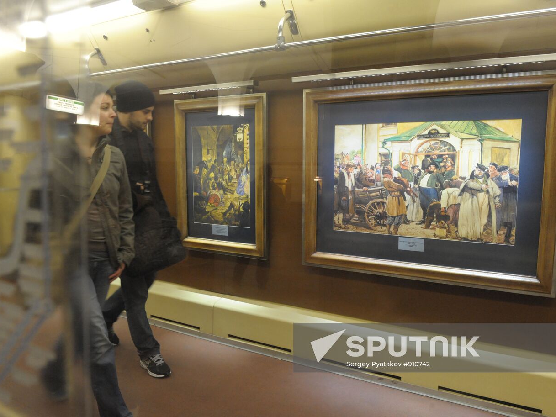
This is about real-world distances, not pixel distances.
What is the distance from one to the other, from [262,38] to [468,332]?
1.50 m

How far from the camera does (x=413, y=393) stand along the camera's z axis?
65.3 inches

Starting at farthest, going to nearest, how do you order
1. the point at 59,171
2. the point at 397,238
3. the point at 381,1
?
the point at 397,238, the point at 381,1, the point at 59,171

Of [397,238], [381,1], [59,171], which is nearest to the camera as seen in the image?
[59,171]

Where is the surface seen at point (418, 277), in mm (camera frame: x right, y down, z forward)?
(605, 297, 1660)

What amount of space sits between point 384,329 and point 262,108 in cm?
115

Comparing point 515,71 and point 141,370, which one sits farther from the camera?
point 141,370

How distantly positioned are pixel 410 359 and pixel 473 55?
1261mm

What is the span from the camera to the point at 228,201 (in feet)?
6.33

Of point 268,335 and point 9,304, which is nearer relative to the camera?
point 9,304

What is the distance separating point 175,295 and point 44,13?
161 cm

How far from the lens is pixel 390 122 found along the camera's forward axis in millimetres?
1595

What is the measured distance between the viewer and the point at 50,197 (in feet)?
2.57

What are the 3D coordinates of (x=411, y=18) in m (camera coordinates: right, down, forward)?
(0.48, -0.69, 1.39)

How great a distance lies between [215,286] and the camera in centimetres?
207

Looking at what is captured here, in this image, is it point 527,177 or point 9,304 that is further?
point 527,177

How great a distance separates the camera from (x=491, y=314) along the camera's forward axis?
1.57m

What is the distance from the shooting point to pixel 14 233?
32.0 inches

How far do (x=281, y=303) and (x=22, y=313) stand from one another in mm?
1244

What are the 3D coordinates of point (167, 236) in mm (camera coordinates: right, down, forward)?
(-581, 147, 2004)

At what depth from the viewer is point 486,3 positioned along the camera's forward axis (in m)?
1.31

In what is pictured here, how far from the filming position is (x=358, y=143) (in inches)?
65.0

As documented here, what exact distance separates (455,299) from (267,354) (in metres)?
0.91
